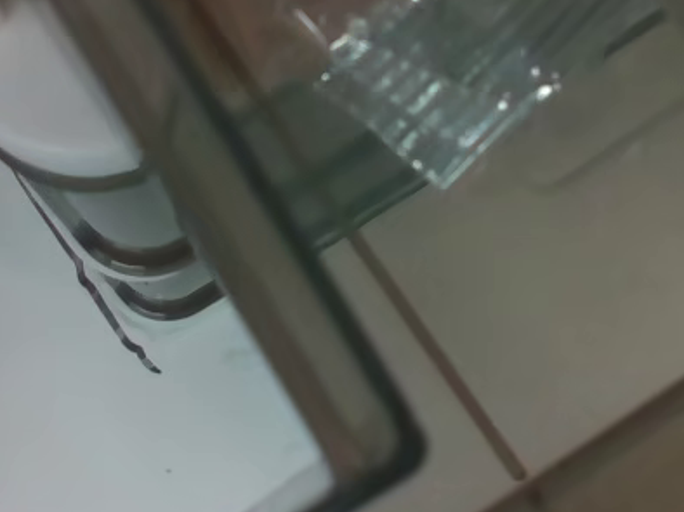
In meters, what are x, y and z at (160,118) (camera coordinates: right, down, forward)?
(-0.010, -0.008, 0.059)

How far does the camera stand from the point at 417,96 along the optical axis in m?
0.093

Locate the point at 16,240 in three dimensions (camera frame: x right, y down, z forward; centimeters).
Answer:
(-10.4, -0.5, 33.9)

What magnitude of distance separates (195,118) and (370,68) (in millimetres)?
37

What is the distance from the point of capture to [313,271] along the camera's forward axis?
0.058 metres

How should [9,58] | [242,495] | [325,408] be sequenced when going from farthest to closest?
[242,495], [9,58], [325,408]

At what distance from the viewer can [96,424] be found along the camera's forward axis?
330 millimetres

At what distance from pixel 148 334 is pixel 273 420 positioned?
0.156 ft

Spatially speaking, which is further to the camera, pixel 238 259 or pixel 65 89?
pixel 65 89

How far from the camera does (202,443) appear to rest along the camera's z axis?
0.328 m

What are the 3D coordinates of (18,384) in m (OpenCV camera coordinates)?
(-0.101, 0.040, 0.333)

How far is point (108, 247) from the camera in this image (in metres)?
0.224

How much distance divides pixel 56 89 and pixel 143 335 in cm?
20.0

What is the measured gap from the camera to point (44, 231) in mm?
338

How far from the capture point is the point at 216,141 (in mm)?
59

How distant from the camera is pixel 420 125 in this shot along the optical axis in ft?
0.306

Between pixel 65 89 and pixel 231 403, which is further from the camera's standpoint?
pixel 231 403

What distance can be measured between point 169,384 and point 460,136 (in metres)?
0.251

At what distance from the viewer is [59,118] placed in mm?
139

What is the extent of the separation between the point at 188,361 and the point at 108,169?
7.54 inches

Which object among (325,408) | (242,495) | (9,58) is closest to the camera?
(325,408)

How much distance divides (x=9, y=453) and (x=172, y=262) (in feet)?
0.440
